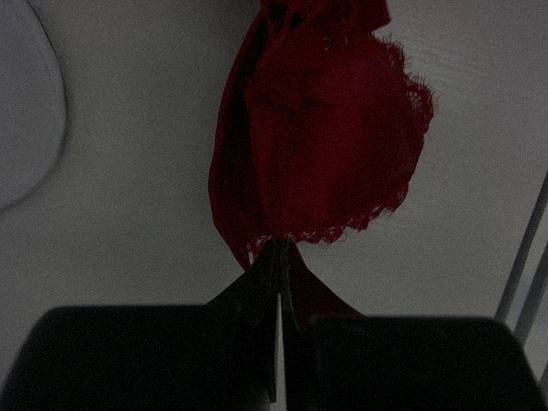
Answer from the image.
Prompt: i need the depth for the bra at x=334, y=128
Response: 194 millimetres

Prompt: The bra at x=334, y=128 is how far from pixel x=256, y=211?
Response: 67 millimetres

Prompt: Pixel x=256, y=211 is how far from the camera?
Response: 200 millimetres

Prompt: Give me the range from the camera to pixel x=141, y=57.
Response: 205 millimetres

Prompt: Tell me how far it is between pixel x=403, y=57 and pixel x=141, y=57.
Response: 162 millimetres

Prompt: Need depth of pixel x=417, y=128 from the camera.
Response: 201 millimetres

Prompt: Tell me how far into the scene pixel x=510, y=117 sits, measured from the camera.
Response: 210 millimetres

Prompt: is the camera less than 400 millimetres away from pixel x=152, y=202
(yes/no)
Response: Yes

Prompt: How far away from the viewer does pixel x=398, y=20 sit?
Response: 201 millimetres

